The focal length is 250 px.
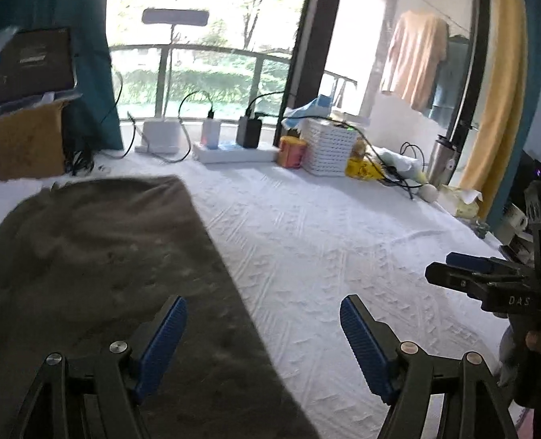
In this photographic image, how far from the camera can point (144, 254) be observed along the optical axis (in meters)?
0.208

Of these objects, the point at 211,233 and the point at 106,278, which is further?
the point at 211,233

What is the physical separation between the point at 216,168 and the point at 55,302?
0.369m

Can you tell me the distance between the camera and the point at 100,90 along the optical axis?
0.358 meters

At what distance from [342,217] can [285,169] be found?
18.9cm

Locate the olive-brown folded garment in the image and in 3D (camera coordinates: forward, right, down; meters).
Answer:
[106,290], at (0.164, -0.133, 0.056)

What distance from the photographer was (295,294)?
0.235 metres

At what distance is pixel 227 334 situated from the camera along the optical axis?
169mm

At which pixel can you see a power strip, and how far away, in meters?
(235, 154), 0.492 meters

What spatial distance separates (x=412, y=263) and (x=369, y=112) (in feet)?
7.197

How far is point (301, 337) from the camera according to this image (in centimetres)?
19.3

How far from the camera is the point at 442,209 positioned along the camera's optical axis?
525 millimetres

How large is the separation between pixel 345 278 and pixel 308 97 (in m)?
0.484

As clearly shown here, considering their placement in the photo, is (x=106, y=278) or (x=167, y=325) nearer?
(x=167, y=325)

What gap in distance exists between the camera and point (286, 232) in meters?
0.323

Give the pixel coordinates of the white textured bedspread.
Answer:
[347,258]

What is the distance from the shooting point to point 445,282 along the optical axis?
0.166 meters

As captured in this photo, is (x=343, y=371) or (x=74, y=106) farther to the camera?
(x=74, y=106)

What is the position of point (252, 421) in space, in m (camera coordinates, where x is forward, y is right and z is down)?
(0.114, -0.010, 0.124)

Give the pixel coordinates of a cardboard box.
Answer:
(14, 145)

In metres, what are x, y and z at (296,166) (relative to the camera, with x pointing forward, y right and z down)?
(0.532, 0.056, -0.117)
